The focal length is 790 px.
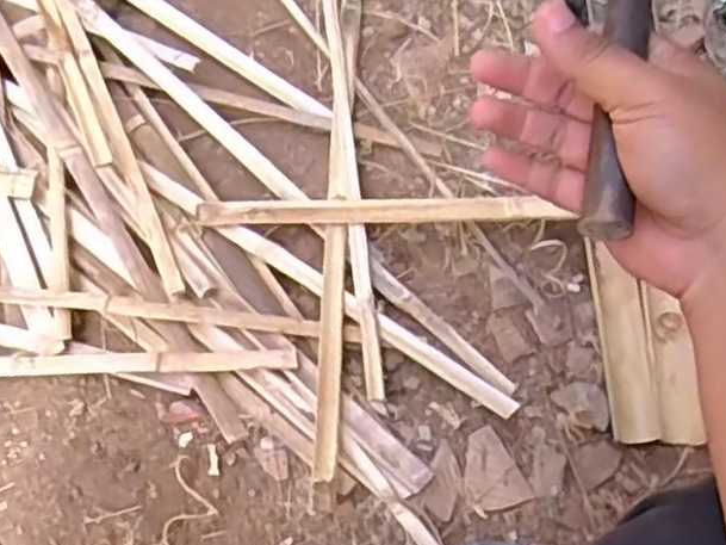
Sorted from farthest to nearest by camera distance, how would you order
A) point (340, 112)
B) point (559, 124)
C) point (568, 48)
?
point (340, 112) > point (559, 124) > point (568, 48)

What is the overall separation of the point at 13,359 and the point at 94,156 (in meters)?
0.229

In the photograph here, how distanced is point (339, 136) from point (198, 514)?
1.504ft

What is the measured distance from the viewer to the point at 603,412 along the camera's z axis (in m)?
0.815

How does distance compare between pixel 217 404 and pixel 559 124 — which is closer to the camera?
pixel 559 124

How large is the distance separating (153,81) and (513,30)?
48.9cm

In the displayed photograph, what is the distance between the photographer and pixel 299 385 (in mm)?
812

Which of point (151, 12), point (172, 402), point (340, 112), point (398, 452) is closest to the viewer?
point (398, 452)

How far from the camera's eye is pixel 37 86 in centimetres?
97.9

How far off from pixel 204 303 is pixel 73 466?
20.8 centimetres

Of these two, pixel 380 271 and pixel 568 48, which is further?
pixel 380 271

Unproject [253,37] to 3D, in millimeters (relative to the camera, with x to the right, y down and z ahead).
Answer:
(-151, -326, 1133)

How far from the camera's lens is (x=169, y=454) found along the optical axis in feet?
2.715

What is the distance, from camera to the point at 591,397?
2.717 feet

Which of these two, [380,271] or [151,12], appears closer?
[380,271]

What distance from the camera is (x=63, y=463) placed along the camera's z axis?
2.701 feet

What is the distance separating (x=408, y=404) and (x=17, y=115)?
0.593 meters

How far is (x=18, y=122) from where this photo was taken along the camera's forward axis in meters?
0.996

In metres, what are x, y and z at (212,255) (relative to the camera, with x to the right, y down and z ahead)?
(-0.165, -0.017, 0.898)

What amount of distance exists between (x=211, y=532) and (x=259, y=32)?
0.689m

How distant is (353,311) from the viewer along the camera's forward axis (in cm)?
83.1

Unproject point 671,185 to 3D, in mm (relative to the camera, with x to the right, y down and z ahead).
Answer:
(118, -33, 294)

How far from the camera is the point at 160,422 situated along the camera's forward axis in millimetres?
838
